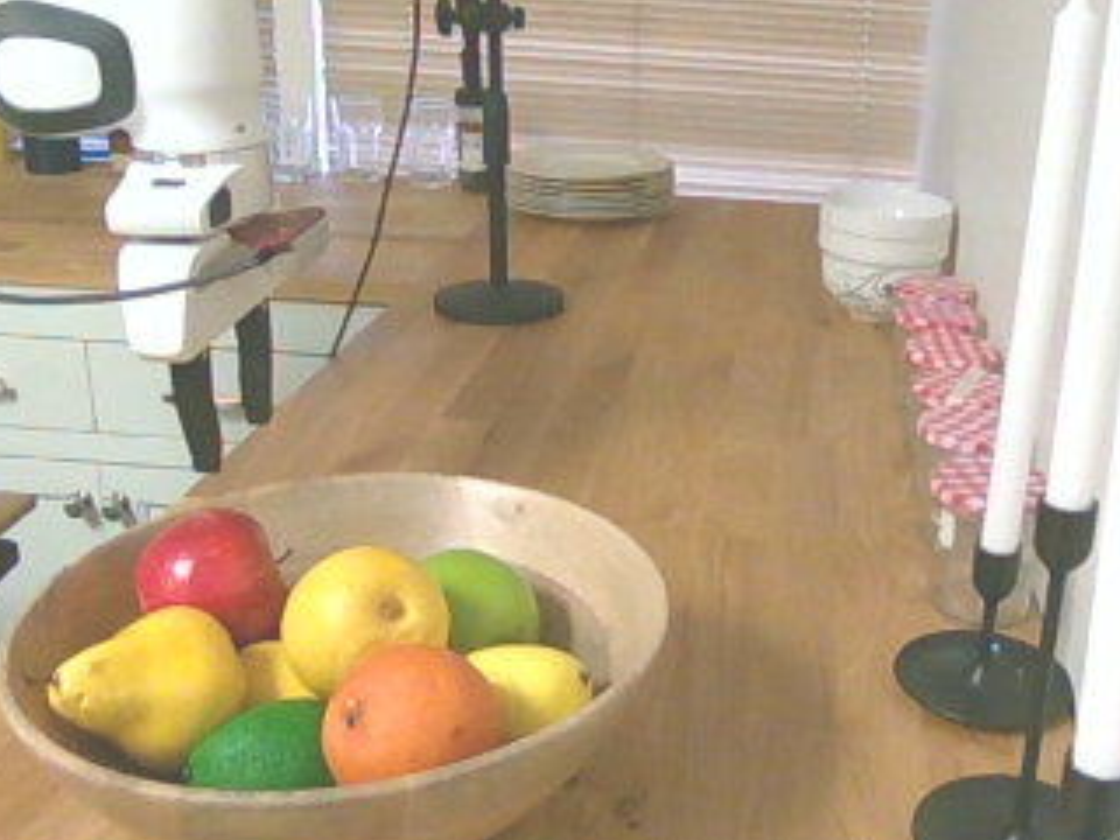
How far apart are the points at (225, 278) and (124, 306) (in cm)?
8.2
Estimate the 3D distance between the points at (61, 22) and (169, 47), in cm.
6.4
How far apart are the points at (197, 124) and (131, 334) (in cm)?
14.1
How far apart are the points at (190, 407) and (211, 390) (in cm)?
1.8
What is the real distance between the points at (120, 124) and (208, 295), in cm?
12.1
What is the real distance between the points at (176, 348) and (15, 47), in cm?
20.8
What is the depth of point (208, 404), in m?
0.92
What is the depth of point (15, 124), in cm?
86.6
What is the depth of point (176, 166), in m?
0.88
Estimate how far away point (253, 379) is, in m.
1.01
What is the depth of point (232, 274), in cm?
93.3
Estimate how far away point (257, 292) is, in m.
0.98
